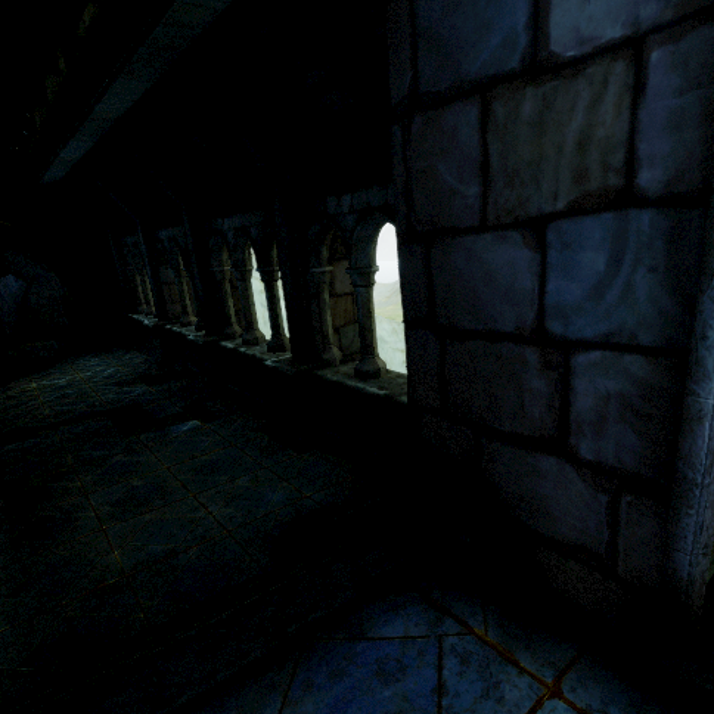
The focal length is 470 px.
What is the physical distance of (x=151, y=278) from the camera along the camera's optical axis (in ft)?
37.7

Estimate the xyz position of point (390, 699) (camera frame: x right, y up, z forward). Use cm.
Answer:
(13, -129, 168)

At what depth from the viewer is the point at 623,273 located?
1489 mm

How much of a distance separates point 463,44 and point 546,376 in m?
1.28

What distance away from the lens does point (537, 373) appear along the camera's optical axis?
1821 millimetres

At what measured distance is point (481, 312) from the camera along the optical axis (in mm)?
1995

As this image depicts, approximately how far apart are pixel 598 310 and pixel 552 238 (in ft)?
1.01

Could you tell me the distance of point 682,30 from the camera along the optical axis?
49.5 inches

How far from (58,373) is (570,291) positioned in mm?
12921

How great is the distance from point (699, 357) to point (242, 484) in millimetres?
4909

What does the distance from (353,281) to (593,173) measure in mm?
4062

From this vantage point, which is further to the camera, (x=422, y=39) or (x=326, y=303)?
(x=326, y=303)

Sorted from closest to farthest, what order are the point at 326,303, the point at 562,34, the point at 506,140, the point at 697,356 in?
the point at 697,356 → the point at 562,34 → the point at 506,140 → the point at 326,303

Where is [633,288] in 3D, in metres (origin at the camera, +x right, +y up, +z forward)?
(0.89, 0.22, 1.47)

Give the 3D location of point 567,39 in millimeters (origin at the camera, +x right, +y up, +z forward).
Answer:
(662, 988, 1504)

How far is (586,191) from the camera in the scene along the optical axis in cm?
154

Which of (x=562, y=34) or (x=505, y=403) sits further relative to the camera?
(x=505, y=403)

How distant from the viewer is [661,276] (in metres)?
1.39

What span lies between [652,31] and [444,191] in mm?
875

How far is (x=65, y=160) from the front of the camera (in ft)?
33.6

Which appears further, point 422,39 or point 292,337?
point 292,337

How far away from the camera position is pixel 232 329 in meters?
9.05

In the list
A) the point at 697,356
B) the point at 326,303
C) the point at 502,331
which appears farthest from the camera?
the point at 326,303
